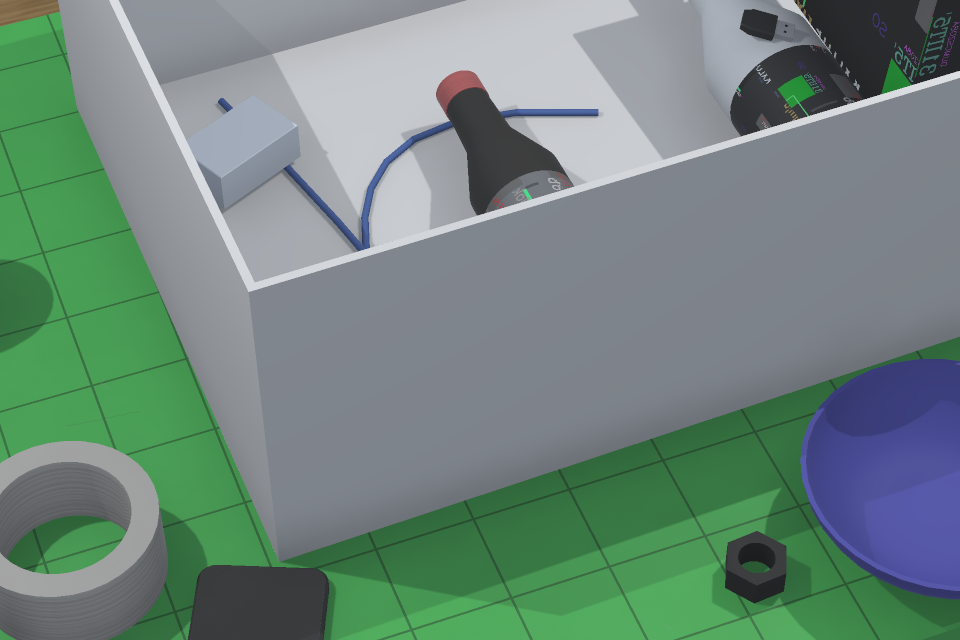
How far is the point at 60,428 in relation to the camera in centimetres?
142.8

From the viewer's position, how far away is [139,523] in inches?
52.02

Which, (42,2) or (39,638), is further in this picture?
(42,2)

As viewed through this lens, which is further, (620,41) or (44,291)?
(620,41)

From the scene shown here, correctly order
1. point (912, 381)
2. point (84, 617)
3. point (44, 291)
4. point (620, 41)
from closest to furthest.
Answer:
1. point (84, 617)
2. point (912, 381)
3. point (44, 291)
4. point (620, 41)

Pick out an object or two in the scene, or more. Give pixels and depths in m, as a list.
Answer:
- block (244, 149): 1.532 m
- USB stick (766, 26): 1.527 m

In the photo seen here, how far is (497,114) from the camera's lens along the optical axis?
1.54 m

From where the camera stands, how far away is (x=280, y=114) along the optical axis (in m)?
1.55

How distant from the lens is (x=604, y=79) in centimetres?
162.1

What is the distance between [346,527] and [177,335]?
0.614ft

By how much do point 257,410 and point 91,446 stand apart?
12.7 centimetres

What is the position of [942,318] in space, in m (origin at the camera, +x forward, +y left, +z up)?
(1.450, -0.272, 0.001)

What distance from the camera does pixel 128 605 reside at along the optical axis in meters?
1.32

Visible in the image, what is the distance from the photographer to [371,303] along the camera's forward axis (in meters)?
1.24

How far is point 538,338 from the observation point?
1314 mm

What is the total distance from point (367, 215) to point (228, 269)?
30.5cm

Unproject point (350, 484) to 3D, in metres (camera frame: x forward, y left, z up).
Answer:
(1.339, 0.070, -0.089)

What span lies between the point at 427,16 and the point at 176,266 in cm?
34.4
